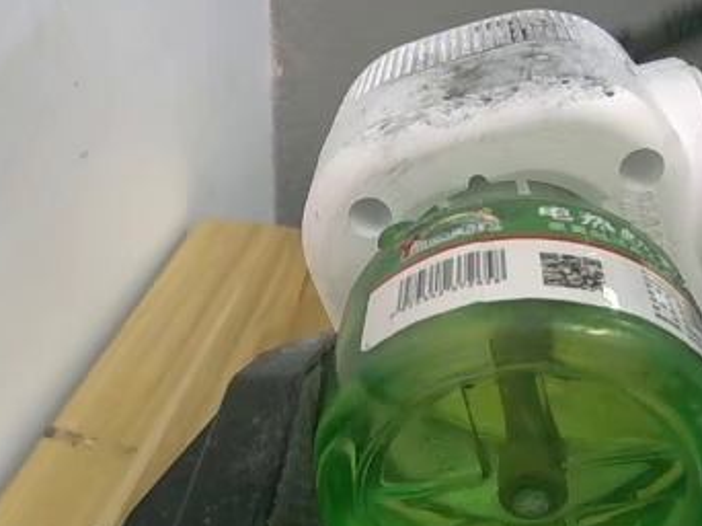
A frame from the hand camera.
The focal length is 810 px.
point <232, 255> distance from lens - 51.7 centimetres
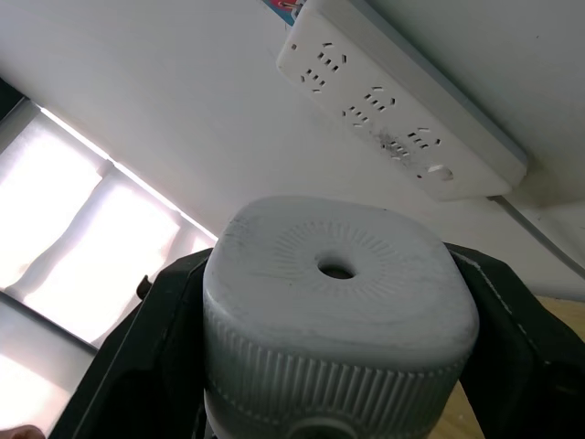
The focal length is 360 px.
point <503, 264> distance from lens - 7.7 centimetres
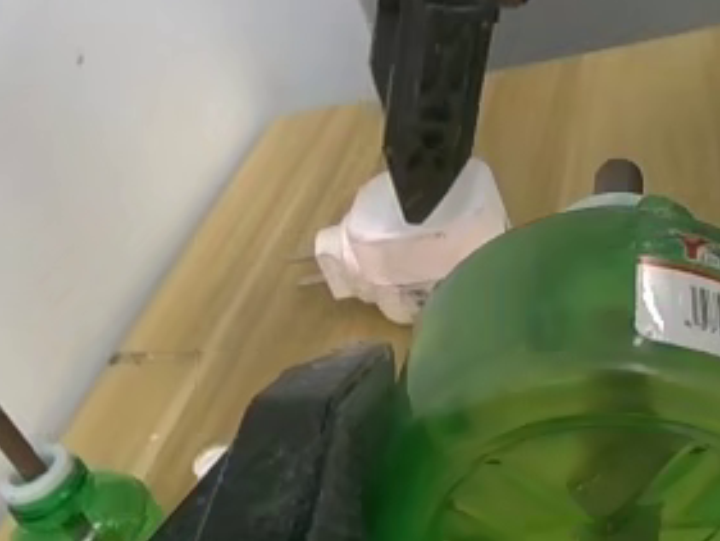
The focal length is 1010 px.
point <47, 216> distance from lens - 43.2 centimetres
